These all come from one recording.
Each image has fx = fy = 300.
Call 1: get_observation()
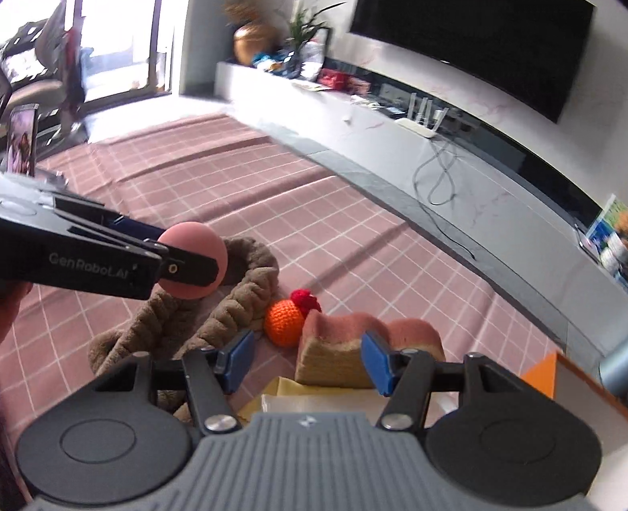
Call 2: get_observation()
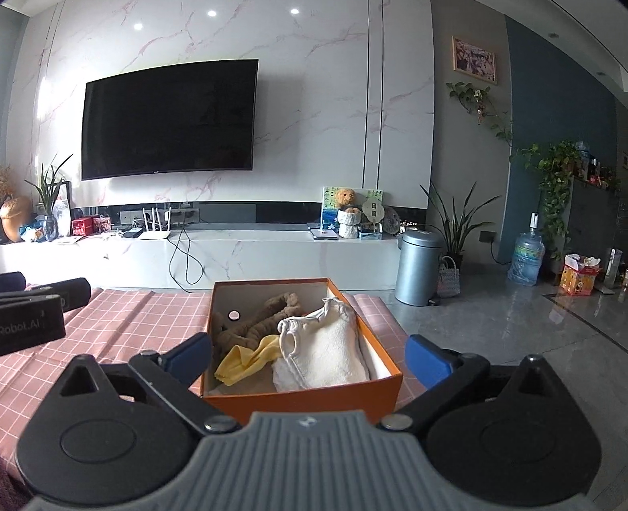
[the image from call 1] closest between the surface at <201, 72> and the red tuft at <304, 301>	The red tuft at <304, 301>.
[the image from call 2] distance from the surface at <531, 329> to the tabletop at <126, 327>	181.4 cm.
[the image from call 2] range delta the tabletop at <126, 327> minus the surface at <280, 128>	-119.0 cm.
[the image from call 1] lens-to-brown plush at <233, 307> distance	24.0 cm.
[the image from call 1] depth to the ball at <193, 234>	18.1 cm.
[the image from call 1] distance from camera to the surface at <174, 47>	180.8 cm.
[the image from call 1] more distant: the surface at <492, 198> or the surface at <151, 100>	The surface at <151, 100>.
